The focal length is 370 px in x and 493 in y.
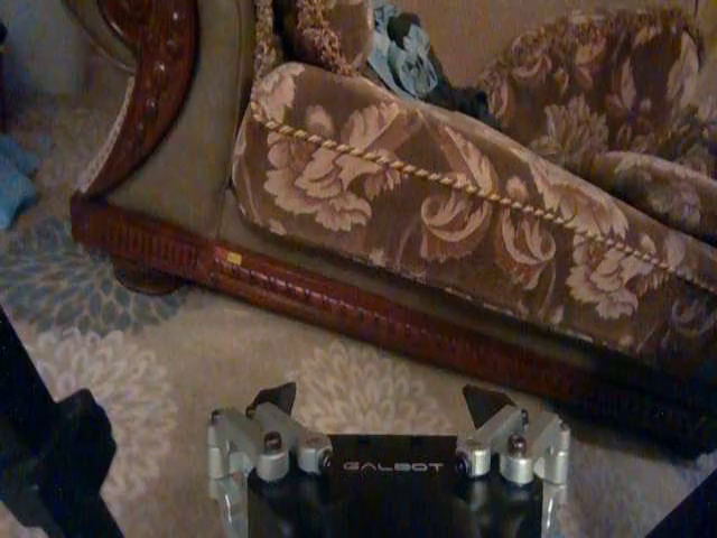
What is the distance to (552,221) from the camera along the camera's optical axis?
27.51 inches

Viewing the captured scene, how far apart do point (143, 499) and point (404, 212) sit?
54.8 centimetres

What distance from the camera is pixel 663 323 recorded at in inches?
31.14

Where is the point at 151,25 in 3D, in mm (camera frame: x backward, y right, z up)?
(-575, -338, 296)

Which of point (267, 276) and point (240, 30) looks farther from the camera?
point (267, 276)

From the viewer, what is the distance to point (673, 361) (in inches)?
32.49

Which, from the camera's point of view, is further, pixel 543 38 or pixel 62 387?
pixel 543 38

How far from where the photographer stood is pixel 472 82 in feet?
4.360

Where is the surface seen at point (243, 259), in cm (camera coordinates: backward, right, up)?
(-76.6, -25.3, 2.1)

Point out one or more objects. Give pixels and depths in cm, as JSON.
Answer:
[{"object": "sofa", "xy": [472, 224], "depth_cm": 67.9}]

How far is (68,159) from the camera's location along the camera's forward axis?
3.340 feet

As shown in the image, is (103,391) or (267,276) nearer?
(103,391)

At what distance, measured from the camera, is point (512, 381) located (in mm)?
929

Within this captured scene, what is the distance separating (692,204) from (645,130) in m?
0.469

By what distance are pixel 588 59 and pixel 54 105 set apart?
5.751ft

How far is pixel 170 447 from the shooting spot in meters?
0.618

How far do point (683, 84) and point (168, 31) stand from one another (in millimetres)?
1603

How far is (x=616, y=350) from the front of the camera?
0.799 m
